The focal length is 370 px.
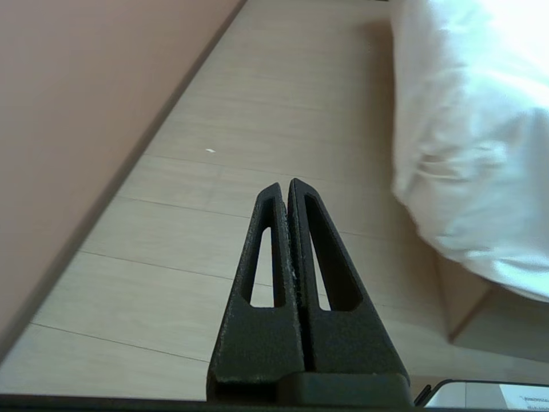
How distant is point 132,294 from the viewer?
2.660 feet

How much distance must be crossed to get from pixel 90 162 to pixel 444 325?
89.1 cm

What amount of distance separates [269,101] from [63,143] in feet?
2.561

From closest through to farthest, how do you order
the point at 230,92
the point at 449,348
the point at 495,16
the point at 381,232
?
the point at 495,16 → the point at 449,348 → the point at 381,232 → the point at 230,92

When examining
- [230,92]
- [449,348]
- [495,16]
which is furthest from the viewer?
[230,92]

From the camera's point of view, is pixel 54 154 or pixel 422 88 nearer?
pixel 422 88

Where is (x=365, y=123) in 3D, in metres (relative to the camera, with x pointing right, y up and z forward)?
(0.312, 0.282, 1.313)

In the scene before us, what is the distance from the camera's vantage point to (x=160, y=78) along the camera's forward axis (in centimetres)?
121.0

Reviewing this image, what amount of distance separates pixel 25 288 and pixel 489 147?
845 millimetres

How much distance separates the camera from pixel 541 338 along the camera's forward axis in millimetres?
705

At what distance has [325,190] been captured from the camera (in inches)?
42.36

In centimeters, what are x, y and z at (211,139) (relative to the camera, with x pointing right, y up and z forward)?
(-20.5, 21.4, 121.0)

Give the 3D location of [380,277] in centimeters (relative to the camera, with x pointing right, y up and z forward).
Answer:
(24.3, -16.6, 87.6)

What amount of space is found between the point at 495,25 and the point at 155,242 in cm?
78.2

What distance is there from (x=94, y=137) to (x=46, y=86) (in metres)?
0.201

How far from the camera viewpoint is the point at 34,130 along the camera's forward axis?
70.2cm

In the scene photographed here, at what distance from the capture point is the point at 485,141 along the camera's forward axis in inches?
16.85

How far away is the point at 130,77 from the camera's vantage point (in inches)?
40.26

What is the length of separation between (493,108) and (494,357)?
22.28 inches

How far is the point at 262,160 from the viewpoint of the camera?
45.35 inches

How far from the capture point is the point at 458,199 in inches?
19.06

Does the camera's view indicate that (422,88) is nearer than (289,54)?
Yes

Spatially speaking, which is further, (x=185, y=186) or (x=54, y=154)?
(x=185, y=186)
